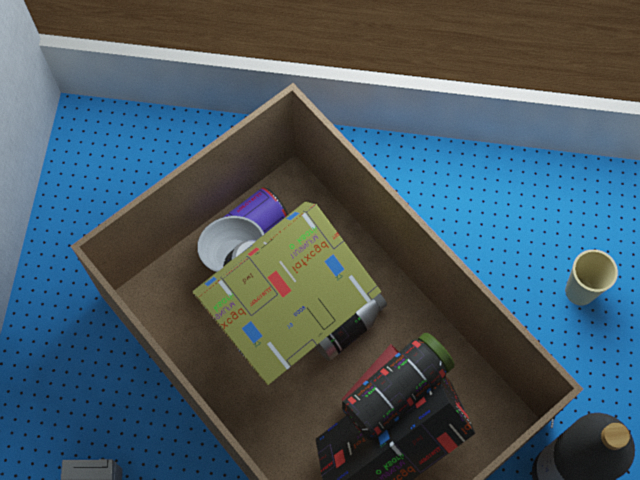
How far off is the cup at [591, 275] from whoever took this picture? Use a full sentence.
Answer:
Along the camera's viewing axis, the cup at [591, 275] is 164 cm out.
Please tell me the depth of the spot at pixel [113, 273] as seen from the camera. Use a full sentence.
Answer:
The estimated depth of the spot at pixel [113, 273] from the camera is 160 cm.
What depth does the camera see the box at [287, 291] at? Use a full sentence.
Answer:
In camera coordinates, the box at [287, 291] has a depth of 144 cm.
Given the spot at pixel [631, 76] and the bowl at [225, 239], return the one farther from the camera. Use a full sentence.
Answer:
Of the spot at pixel [631, 76] and the bowl at [225, 239], the camera is farther from the spot at pixel [631, 76].
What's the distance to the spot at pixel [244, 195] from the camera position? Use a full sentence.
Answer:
The spot at pixel [244, 195] lies at roughly 172 cm from the camera.
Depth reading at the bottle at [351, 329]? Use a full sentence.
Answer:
The bottle at [351, 329] lies at roughly 158 cm from the camera.
